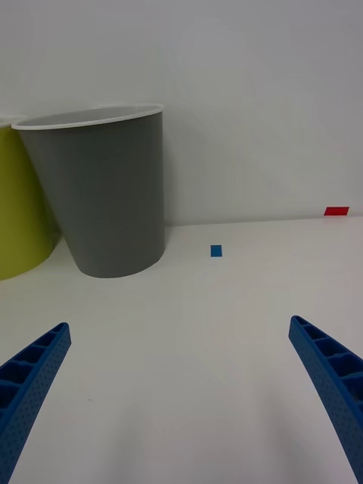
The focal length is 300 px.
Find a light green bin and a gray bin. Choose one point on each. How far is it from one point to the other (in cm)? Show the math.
Light green bin: pixel (19, 204), depth ~ 45.6 cm
Gray bin: pixel (110, 197), depth ~ 38.7 cm
Gap in the image plane ~ 15.7 cm
Depth gap = 45.6 - 38.7 = 6.9 cm
Total distance = sqrt(gap in the image plane**2 + depth gap**2) = sqrt(15.7**2 + 6.9**2) = 17.1 cm
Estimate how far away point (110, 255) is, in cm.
43.8
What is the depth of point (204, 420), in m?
0.262
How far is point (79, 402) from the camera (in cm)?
28.5
